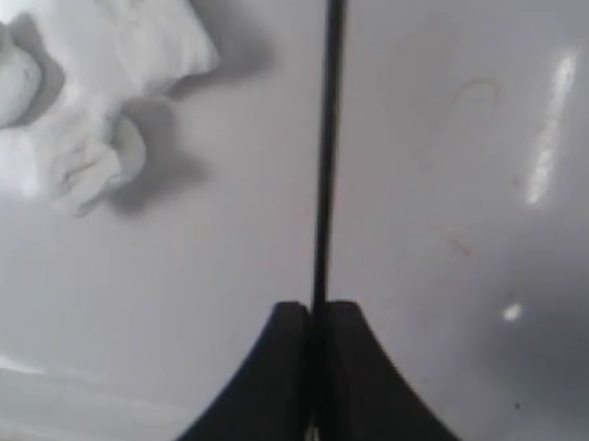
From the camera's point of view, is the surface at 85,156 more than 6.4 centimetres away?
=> yes
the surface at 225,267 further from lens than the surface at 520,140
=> yes
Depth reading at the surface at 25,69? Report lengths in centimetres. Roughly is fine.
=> Its depth is about 17 centimetres.
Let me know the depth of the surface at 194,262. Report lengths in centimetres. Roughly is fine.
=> Depth: 17 centimetres.
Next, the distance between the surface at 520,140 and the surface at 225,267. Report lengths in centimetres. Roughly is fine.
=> It comes to 8 centimetres.
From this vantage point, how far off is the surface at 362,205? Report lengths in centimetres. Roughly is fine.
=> Maybe 15 centimetres.
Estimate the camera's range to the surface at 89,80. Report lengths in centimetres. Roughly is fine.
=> It's roughly 17 centimetres from the lens.
